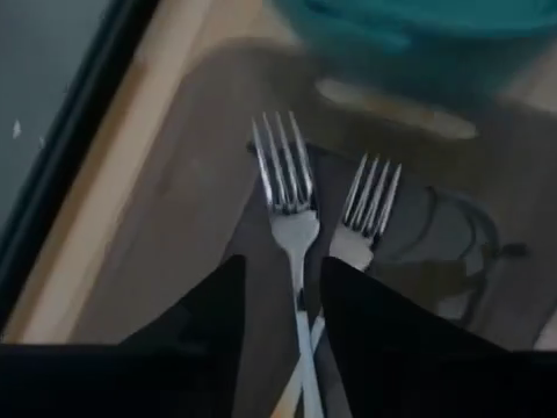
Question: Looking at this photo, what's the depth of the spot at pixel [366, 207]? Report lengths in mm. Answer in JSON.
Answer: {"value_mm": 189}

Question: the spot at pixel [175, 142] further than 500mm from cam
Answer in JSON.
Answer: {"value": false}

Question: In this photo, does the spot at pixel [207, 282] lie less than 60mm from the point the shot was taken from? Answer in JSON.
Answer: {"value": false}

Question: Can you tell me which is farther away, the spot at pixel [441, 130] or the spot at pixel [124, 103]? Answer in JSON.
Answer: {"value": "spot at pixel [124, 103]"}

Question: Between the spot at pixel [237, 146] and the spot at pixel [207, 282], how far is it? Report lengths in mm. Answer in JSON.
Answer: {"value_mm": 141}

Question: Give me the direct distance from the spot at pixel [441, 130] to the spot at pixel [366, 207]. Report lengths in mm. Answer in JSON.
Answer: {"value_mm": 52}

